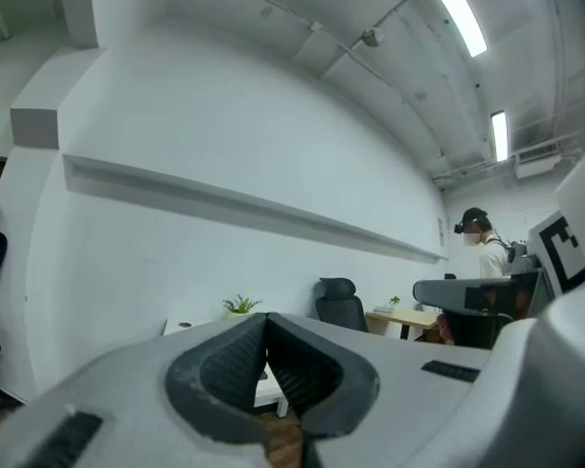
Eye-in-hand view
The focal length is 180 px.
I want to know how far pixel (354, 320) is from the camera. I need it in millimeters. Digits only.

1231

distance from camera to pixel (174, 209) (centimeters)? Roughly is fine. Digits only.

85

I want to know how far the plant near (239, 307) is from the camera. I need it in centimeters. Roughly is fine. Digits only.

92

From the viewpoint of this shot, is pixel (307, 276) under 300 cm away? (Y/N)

Y

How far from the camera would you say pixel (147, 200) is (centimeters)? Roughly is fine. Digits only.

77

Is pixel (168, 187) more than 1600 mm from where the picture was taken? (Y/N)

N

